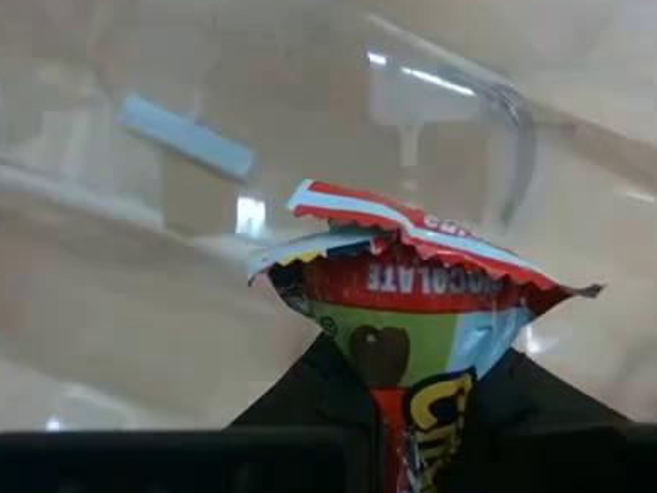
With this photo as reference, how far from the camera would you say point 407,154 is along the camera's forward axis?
0.170 metres

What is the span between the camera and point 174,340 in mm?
186

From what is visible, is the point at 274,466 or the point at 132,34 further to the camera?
the point at 132,34

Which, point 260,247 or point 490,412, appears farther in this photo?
point 260,247

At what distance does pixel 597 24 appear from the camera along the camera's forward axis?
0.160m

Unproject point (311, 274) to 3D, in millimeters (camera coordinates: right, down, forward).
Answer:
(-2, 4, 74)

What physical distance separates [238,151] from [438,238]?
11.1 cm

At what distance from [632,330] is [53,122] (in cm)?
20.0

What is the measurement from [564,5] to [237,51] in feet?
0.323

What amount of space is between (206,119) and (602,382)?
162mm

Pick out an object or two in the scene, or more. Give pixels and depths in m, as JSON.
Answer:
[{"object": "multicoloured granola bar", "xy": [404, 303], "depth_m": 0.071}]

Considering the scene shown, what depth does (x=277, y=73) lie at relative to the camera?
163mm

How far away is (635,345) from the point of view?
189 millimetres

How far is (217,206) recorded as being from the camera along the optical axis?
0.174 meters

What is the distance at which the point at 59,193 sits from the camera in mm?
172

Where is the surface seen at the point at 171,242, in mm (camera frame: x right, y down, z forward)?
(-49, -2, 177)

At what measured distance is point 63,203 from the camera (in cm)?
17.3

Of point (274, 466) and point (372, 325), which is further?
point (372, 325)
